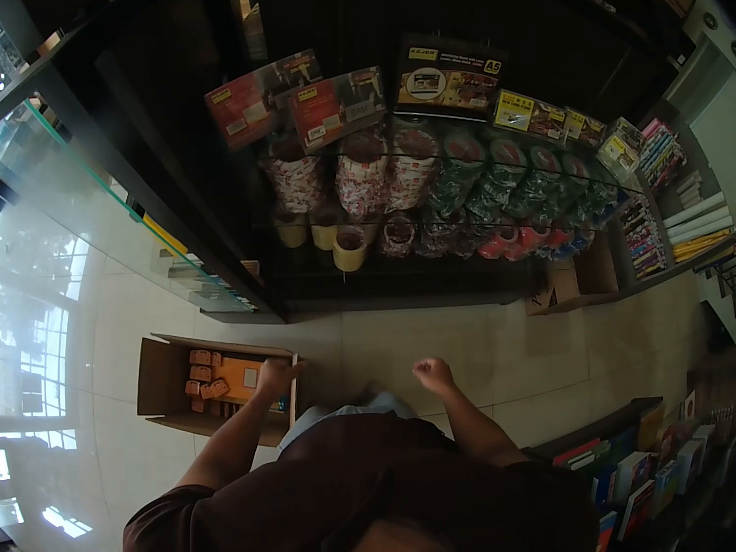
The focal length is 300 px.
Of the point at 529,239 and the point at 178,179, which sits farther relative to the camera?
the point at 529,239

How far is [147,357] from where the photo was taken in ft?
2.974

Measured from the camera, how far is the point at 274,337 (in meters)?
1.440

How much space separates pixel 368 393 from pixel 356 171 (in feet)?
3.978

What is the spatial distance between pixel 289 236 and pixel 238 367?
28.05 inches

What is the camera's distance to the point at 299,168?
54.7 cm

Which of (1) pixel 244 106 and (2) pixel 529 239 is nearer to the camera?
(1) pixel 244 106

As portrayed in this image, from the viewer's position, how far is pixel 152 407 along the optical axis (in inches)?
35.36

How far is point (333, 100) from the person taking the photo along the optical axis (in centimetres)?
46.6

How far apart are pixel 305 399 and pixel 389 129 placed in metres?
1.285

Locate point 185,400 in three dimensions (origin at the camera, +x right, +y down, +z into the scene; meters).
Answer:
(-0.856, 0.603, 1.168)

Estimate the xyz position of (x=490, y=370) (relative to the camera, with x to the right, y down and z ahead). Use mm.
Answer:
(631, 477, 1406)

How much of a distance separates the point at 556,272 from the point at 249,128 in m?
1.378

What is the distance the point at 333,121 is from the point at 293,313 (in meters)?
1.047

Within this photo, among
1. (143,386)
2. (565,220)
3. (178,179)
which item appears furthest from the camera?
(143,386)

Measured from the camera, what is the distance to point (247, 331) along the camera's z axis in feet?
4.648

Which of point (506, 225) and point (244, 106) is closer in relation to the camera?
point (244, 106)

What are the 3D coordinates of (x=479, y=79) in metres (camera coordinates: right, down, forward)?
(0.240, -0.401, 0.499)

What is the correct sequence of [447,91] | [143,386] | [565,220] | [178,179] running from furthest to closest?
1. [143,386]
2. [565,220]
3. [447,91]
4. [178,179]

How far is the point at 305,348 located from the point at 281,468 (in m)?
1.240

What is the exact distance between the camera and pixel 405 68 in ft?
1.587

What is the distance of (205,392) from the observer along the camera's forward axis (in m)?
1.151

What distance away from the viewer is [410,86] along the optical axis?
1.707ft
